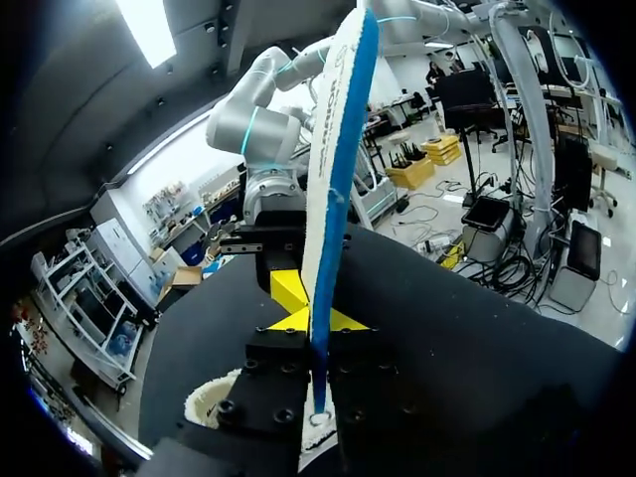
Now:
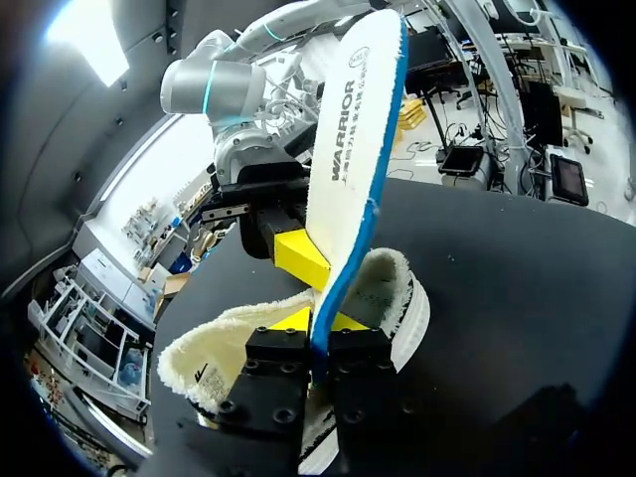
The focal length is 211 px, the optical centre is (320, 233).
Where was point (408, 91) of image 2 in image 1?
[447, 126]
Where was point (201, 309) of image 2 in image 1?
[207, 321]
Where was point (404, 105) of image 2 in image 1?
[441, 140]
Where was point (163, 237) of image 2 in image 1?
[182, 222]
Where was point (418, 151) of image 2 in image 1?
[447, 190]
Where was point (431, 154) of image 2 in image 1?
[459, 195]
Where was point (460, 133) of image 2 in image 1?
[490, 183]
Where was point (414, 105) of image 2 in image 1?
[451, 142]
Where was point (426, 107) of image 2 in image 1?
[462, 145]
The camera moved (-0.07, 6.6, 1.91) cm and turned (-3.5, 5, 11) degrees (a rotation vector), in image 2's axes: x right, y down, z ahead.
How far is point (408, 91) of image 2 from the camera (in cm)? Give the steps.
Match in image 1: (447, 126)
Lens distortion: too large to triangulate
Estimated depth ~ 270.3 cm
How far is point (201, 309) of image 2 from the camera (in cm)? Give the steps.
Match in image 1: (207, 321)
Lens distortion: too large to triangulate
Estimated depth ~ 37.3 cm
